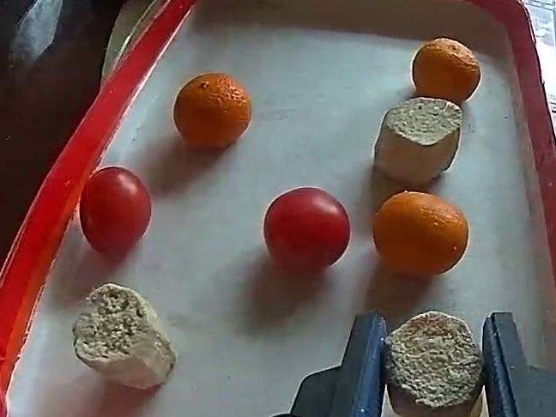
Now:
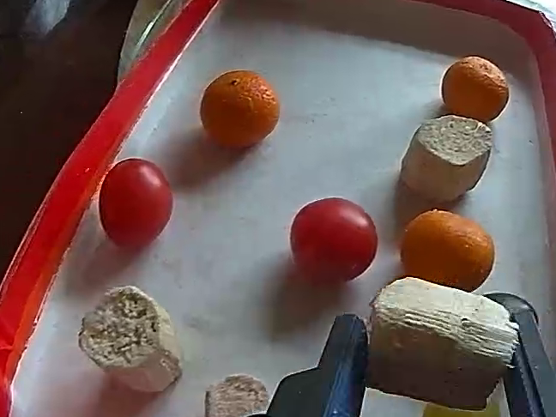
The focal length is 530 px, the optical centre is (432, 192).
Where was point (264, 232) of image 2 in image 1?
[241, 228]
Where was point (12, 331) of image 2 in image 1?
[3, 342]
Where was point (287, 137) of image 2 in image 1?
[260, 134]
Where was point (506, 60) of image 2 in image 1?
[477, 39]
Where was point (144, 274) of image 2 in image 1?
[128, 278]
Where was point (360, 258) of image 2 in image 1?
[334, 246]
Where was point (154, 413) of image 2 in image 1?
[147, 410]
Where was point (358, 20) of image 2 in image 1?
[328, 14]
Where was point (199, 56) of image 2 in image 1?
[171, 64]
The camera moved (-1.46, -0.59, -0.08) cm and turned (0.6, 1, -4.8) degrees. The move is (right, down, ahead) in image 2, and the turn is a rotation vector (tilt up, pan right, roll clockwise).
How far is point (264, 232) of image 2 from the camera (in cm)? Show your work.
Same point in image 1: (241, 228)
Lens distortion: too large to triangulate
Depth by eye ~ 20.5 cm
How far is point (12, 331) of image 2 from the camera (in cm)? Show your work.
Same point in image 1: (3, 342)
Lens distortion: too large to triangulate
Depth by eye ~ 13.4 cm
